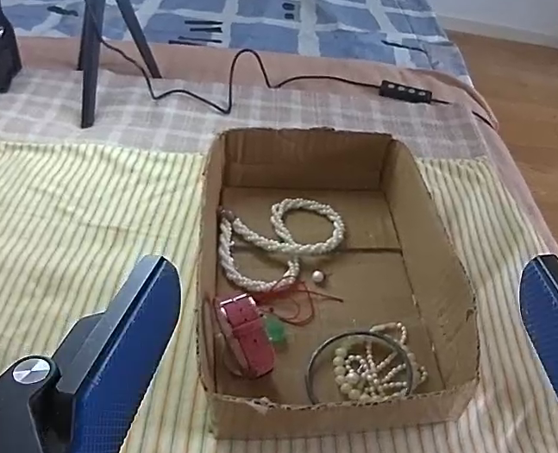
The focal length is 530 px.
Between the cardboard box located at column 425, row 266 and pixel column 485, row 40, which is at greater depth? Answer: pixel column 485, row 40
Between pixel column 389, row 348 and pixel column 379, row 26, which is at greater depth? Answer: pixel column 379, row 26
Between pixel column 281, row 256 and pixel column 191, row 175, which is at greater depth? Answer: pixel column 191, row 175
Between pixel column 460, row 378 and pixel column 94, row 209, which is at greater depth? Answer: pixel column 94, row 209
